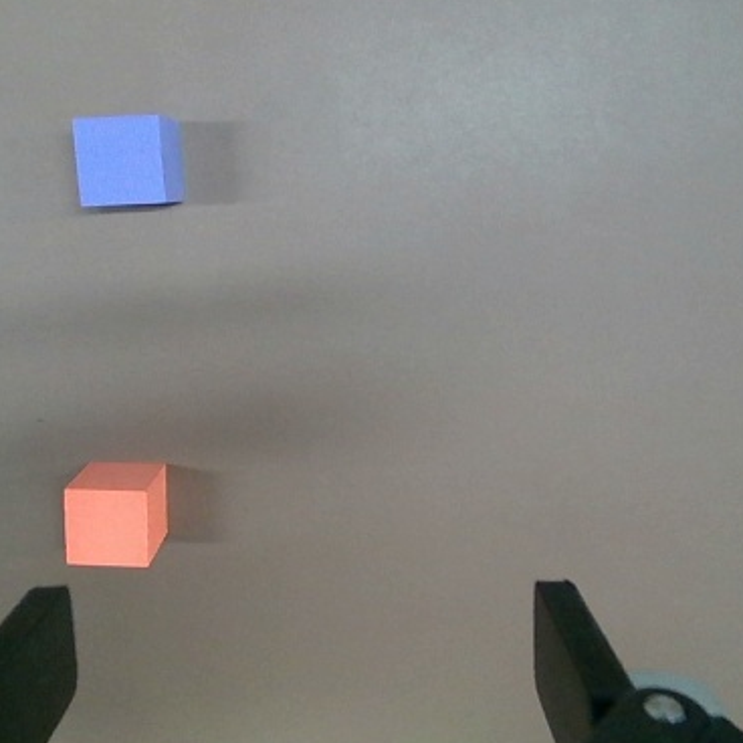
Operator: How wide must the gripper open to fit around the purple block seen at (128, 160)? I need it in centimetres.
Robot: 7.4 cm.
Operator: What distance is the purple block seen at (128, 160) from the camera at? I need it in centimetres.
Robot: 52.9 cm.
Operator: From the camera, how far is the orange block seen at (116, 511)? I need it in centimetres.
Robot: 57.2 cm.
